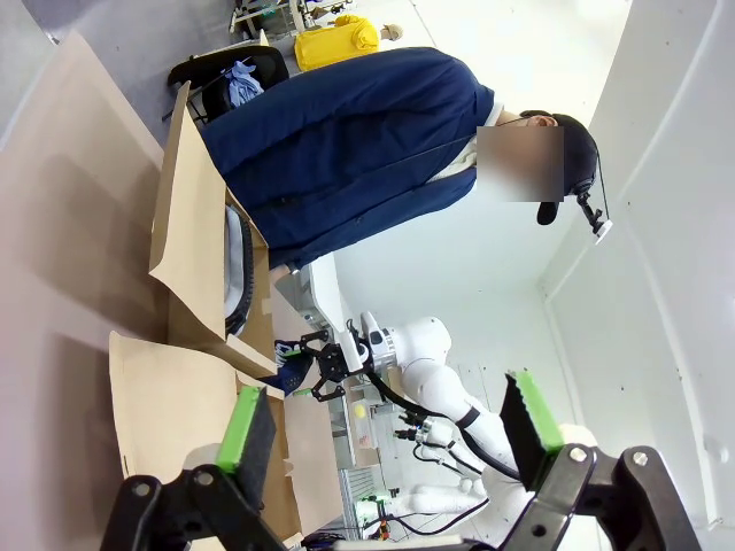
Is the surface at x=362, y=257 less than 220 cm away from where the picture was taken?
No
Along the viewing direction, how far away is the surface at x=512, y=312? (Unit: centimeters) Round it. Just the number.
401
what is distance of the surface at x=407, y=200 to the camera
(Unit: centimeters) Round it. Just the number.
90
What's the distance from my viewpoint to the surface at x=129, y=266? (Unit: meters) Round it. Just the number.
0.43
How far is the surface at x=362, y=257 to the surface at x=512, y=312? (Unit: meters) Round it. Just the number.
1.62
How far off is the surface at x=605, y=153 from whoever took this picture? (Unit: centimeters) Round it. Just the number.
289
